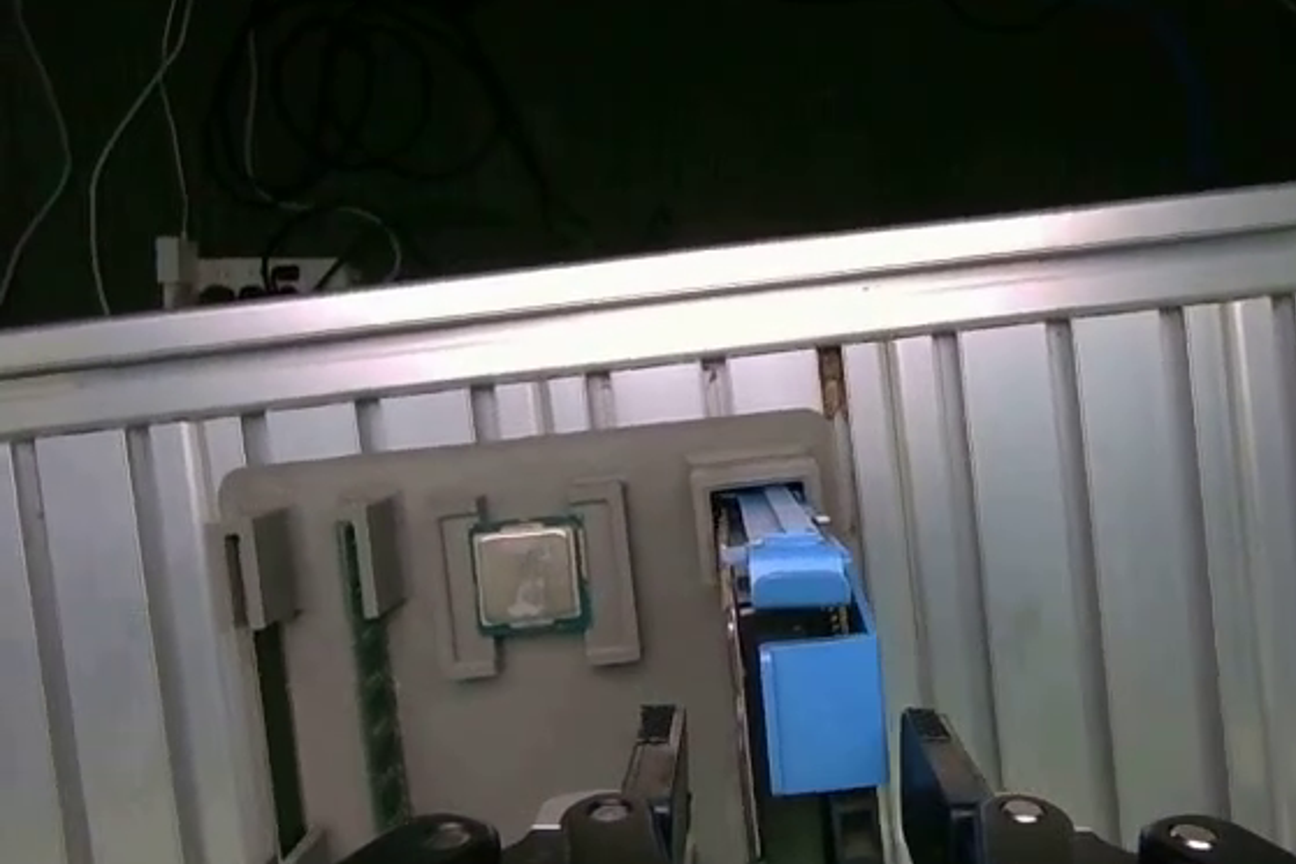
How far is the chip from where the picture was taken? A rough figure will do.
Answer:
295 mm.
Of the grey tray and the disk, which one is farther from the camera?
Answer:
The grey tray.
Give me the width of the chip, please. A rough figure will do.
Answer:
36 mm.
